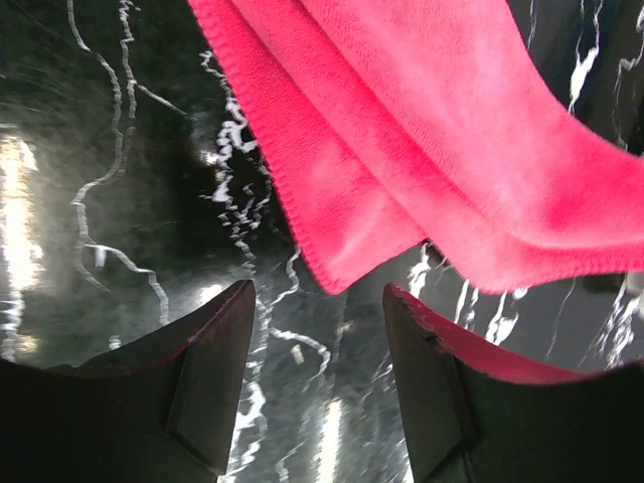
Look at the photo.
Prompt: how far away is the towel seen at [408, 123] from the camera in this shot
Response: Its depth is about 161 mm.

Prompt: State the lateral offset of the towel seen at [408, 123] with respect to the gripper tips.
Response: Roughly 36 mm to the right for the towel seen at [408, 123].

